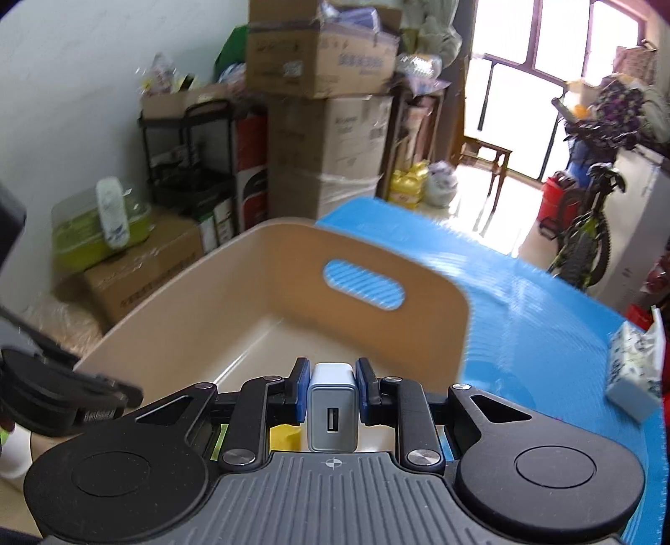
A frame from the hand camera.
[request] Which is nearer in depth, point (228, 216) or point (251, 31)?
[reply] point (251, 31)
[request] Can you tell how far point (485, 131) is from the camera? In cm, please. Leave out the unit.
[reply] 245.4
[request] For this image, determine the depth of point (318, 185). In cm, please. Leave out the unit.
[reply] 95.6
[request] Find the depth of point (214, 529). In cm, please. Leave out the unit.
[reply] 3.8
